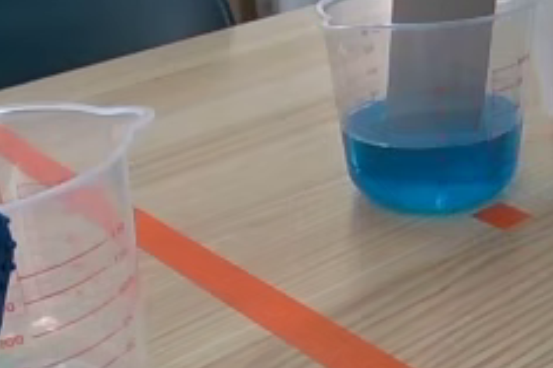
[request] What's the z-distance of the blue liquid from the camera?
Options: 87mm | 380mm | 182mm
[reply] 380mm
